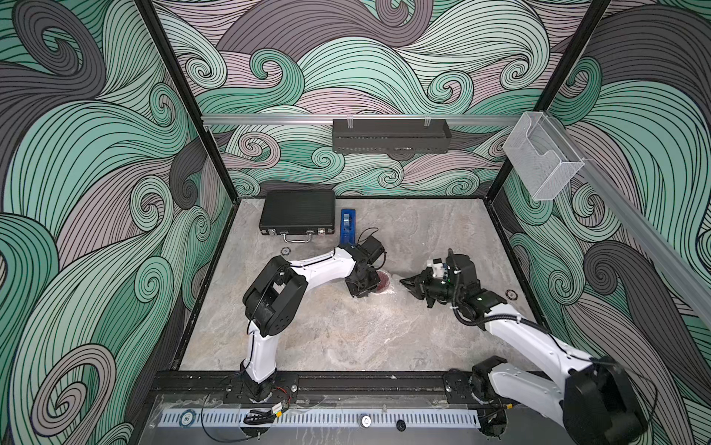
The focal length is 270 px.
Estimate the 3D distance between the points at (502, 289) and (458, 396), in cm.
39.3
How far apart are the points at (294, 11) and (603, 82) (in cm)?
86.9
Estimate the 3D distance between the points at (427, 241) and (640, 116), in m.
0.668
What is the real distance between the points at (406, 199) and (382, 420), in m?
0.841
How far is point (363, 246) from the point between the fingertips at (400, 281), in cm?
16.6
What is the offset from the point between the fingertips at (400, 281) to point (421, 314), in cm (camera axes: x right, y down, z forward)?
8.7, 12.7, 7.7
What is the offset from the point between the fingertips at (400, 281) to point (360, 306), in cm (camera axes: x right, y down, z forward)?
-11.7, 10.6, 9.6
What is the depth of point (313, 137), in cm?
105.6
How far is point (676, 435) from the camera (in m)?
0.561
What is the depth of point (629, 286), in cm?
65.5
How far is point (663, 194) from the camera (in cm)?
58.6
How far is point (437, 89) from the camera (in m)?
0.906
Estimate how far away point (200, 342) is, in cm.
83.5
